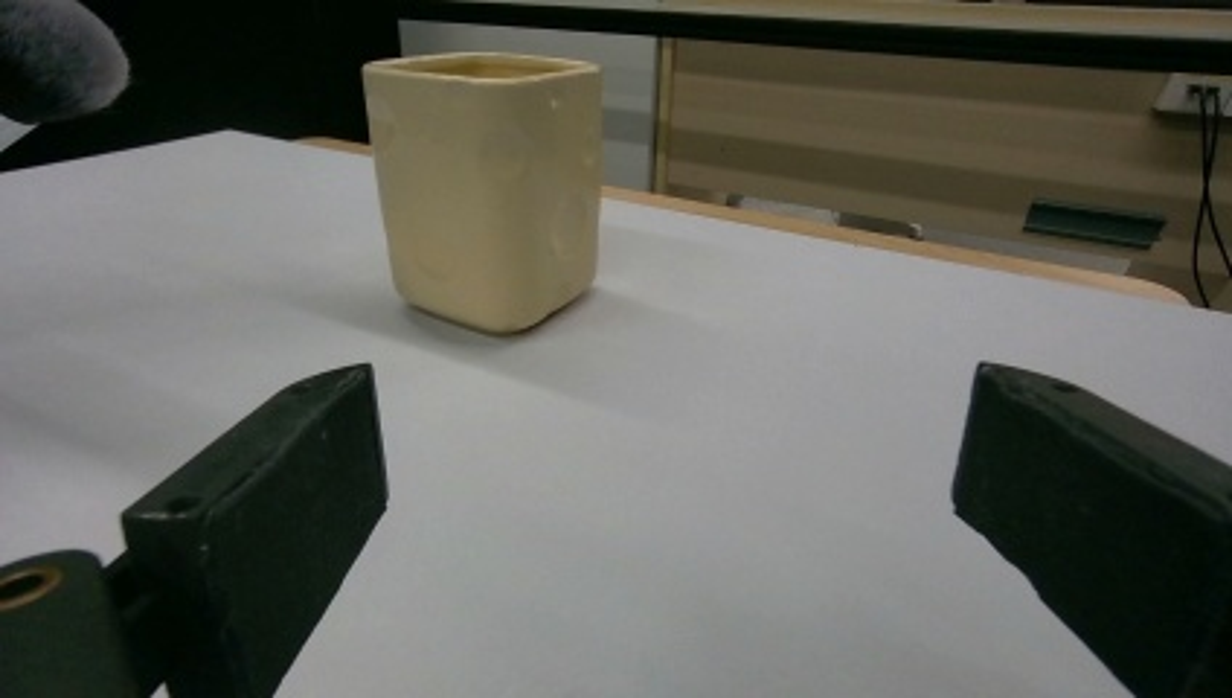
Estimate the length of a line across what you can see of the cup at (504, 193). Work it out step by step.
True size ≈ 9.5 cm
Edges: (382, 193), (600, 193)
Size in the image = 600 - 382 = 218 px
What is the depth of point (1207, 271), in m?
1.13
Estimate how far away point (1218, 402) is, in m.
0.26
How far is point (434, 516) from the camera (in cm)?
19.1
